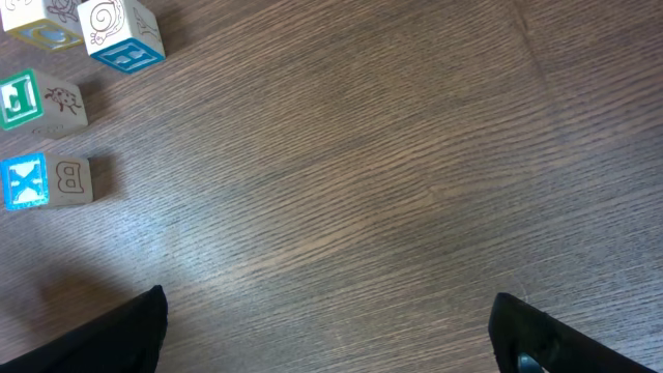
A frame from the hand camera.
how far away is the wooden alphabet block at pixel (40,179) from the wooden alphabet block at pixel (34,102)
45 millimeters

